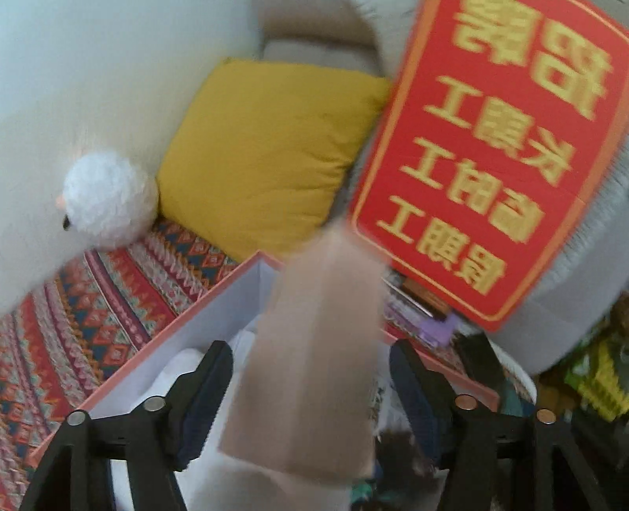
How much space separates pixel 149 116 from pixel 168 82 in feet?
0.24

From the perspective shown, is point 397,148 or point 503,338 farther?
point 503,338

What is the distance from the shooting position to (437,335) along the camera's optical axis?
41.4 cm

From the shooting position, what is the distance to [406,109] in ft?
1.11

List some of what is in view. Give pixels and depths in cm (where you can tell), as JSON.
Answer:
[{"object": "yellow cushion", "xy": [267, 157], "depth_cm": 40.8}, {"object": "rose-gold carton", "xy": [315, 354]}, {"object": "salmon-pink storage box", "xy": [177, 326], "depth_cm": 24.2}, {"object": "white fluffy toy", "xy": [108, 197], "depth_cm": 37.2}]

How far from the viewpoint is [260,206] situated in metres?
0.42

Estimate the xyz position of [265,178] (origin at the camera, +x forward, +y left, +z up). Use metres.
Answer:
(0.412, 0.073, 0.128)

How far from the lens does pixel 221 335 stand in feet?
1.02

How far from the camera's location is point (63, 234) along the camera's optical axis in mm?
394

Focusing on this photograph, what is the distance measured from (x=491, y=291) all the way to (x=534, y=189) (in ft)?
0.53

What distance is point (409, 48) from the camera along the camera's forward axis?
0.29m

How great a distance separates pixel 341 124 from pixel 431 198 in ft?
0.54

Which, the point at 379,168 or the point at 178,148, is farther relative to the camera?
the point at 178,148

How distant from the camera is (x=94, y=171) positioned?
1.174 feet

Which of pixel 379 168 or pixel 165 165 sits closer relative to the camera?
pixel 379 168

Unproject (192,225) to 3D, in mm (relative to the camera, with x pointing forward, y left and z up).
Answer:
(469, 211, 69)

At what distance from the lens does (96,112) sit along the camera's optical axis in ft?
1.11
